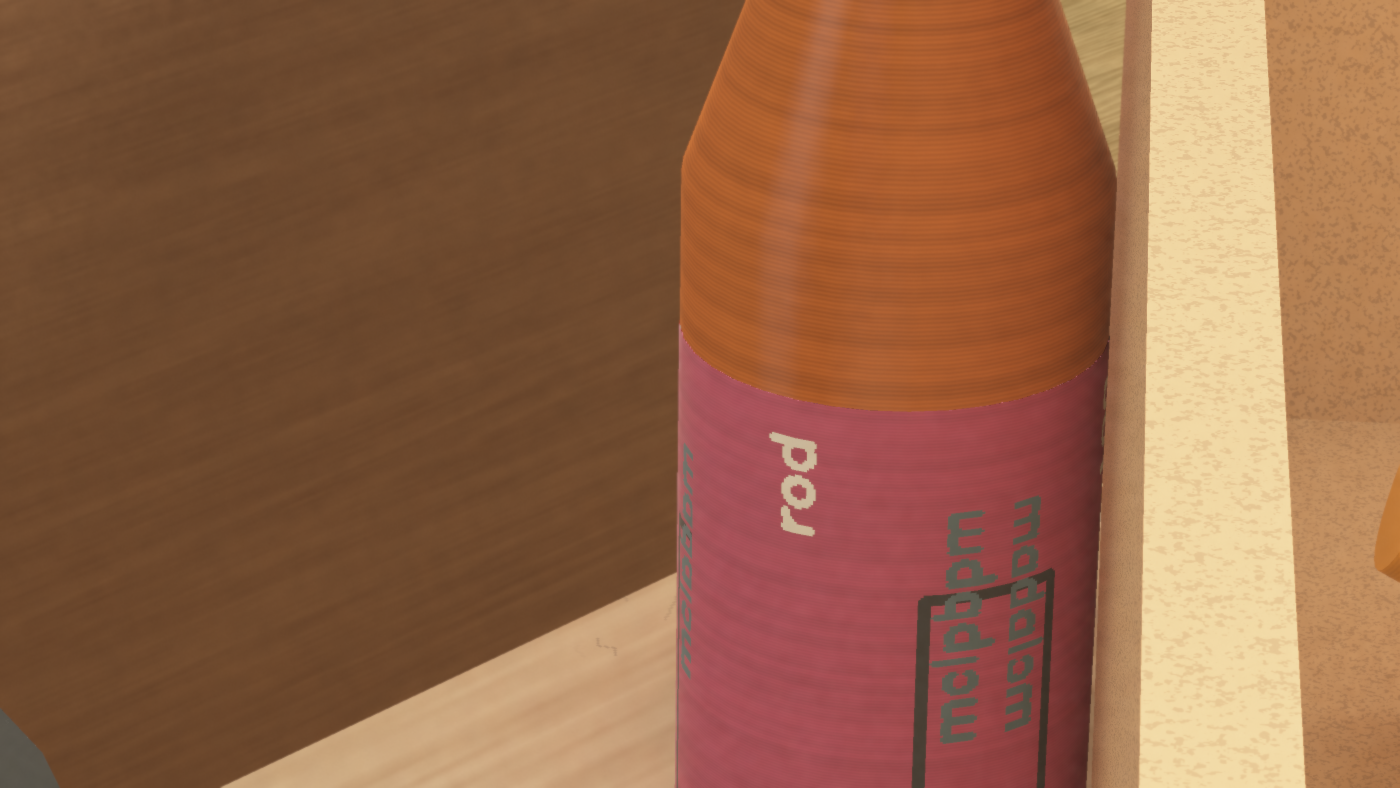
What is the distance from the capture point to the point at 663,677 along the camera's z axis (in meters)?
0.78

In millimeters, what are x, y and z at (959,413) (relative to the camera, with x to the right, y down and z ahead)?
(35, 3, 605)

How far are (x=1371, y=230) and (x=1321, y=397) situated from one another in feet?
0.12

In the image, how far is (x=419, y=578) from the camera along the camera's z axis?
1224 millimetres

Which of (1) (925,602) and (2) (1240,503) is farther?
(1) (925,602)

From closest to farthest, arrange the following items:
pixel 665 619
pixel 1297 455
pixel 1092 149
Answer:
1. pixel 1092 149
2. pixel 665 619
3. pixel 1297 455

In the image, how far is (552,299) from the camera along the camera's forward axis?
123.2 cm

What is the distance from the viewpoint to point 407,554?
1218mm

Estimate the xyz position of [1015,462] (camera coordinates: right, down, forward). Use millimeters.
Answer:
(43, 9, 611)

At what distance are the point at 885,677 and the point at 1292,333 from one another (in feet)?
0.88

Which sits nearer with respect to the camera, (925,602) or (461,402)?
(925,602)

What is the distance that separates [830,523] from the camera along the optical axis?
612 millimetres

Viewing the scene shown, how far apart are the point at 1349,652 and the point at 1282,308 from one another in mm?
101

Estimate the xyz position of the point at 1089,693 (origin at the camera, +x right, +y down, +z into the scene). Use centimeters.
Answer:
(5.6, 4.3, 64.8)

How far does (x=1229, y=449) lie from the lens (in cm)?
34.3

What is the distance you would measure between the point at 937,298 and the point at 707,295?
0.113ft

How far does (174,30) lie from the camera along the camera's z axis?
1.10 metres

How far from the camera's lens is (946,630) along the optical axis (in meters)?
0.62

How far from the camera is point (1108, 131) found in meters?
2.72

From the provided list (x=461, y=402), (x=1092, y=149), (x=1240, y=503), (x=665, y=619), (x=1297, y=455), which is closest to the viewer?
(x=1240, y=503)

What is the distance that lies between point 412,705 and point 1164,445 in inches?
17.20

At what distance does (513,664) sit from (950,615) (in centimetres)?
18.0

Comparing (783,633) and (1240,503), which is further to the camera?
(783,633)
